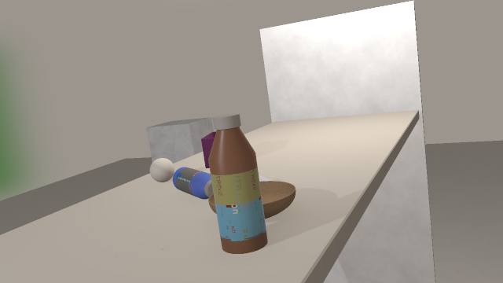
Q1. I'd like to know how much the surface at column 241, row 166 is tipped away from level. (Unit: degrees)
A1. 90

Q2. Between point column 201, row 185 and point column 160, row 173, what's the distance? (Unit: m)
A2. 0.196

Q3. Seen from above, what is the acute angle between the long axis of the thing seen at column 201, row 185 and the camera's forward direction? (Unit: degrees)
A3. 31

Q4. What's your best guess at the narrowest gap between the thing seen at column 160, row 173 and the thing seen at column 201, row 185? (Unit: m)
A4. 0.085

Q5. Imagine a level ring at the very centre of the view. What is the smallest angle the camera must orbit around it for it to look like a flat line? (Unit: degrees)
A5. 9

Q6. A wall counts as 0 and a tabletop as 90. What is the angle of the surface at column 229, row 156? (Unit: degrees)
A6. 25

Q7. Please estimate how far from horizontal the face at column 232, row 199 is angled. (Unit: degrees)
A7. 90

